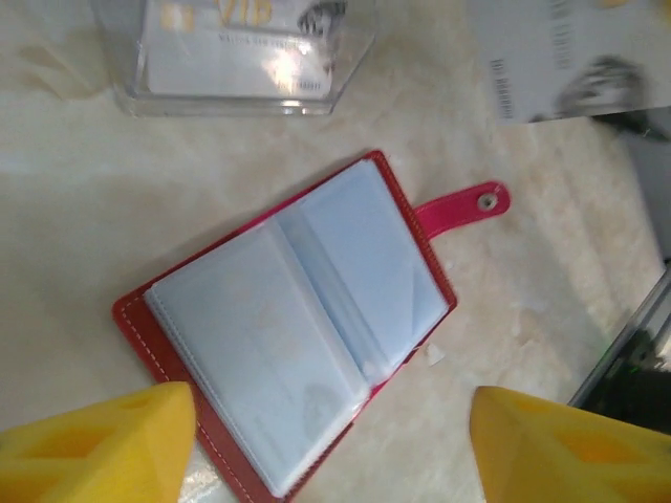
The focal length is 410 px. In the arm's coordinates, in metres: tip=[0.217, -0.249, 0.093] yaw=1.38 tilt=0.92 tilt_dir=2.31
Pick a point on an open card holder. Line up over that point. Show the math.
Open card holder: pixel (295, 335)
Spot straight below the gripper: (208, 385)
Gap right in the image ≈ 0.036 m
Gap up in the image ≈ 0.019 m
Image right, in the arm's axes = (cos(yaw), sin(yaw)) = (cos(1.38), sin(1.38)) = (0.190, 0.982)
Image up, in the arm's axes = (-sin(yaw), cos(yaw)) = (-0.982, 0.190)
Move = gap right × image right + gap up × image up = 0.036 × (0.190, 0.982) + 0.019 × (-0.982, 0.190) = (-0.012, 0.039) m
Target = tip + move = (0.217, -0.249) + (-0.012, 0.039) = (0.205, -0.210) m
Distance to move = √((-0.012)² + 0.039²) = 0.041 m
Lined up before moving (within 0.02 m)? 0.041 ≥ 0.02, so no
